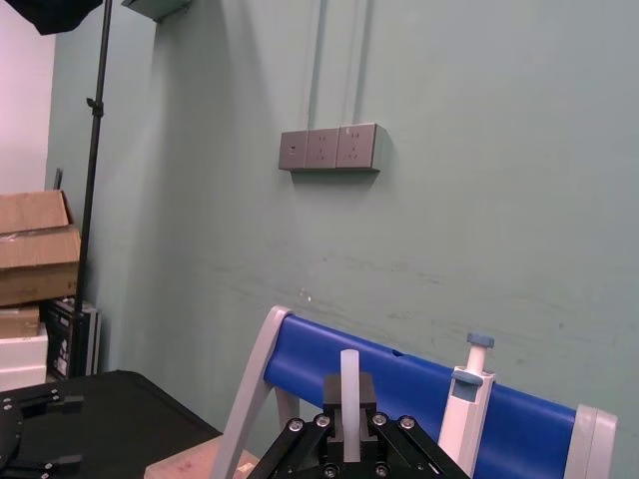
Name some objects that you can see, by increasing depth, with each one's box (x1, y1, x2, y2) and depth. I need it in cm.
- gray wall socket: [279, 123, 385, 172], 78.7 cm
- black box: [41, 297, 101, 379], 117.6 cm
- white box: [0, 365, 46, 391], 142.0 cm
- white box: [0, 324, 48, 370], 146.0 cm
- cardboard box: [0, 306, 40, 339], 149.1 cm
- cardboard box: [0, 191, 80, 306], 156.5 cm

